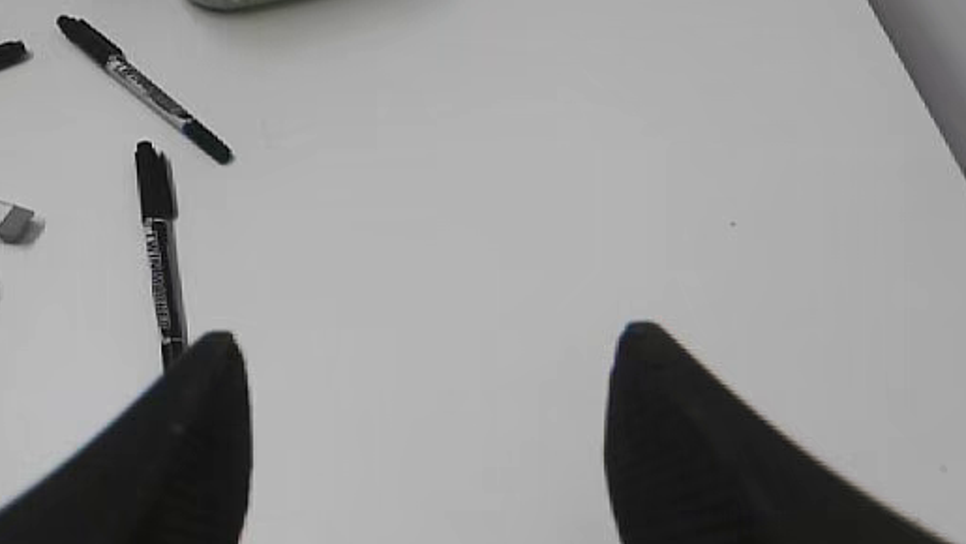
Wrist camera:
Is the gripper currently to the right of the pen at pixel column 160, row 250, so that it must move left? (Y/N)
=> Y
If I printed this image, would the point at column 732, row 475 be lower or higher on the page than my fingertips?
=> In the image, the point at column 732, row 475 appears lower than the fingertips.
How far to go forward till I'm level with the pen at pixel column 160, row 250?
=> Around 26.9 cm to go.
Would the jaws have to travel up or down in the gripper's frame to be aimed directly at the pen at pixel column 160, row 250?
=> It's down in the gripper's frame.
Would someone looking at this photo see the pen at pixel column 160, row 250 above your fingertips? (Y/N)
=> Y.
